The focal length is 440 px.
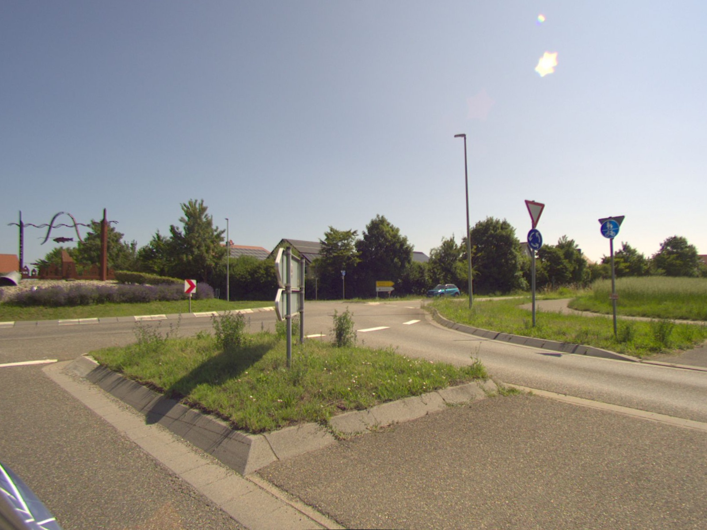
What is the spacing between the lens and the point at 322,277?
5096cm

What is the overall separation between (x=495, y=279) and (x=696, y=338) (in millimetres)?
52265

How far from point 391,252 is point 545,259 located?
112ft

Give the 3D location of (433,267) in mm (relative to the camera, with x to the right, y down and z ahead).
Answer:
(9833, 349, 53770)

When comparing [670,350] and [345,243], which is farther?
[345,243]

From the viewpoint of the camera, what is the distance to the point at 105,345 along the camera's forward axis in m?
8.93

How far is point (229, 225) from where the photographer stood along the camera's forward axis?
42600mm

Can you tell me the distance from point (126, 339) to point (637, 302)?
2063 centimetres

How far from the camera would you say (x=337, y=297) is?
48.0 metres

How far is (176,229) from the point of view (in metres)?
46.3

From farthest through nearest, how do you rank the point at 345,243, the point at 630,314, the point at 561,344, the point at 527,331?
the point at 345,243 → the point at 630,314 → the point at 527,331 → the point at 561,344

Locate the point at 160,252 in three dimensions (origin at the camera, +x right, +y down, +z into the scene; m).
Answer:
(-21.37, -1.30, 49.30)

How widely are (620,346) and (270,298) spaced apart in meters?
41.7

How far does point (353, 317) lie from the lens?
701 centimetres

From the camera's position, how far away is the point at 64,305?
16.2 meters

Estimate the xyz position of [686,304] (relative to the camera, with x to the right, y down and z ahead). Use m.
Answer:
(13.51, 1.53, 17.65)

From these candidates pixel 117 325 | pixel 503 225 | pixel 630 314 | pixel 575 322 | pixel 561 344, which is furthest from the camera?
pixel 503 225

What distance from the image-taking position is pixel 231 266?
48533 mm

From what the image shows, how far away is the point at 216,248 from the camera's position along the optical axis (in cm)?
4865

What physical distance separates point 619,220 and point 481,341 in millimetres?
4121

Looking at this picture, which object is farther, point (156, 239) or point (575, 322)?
point (156, 239)

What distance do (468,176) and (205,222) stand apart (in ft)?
114
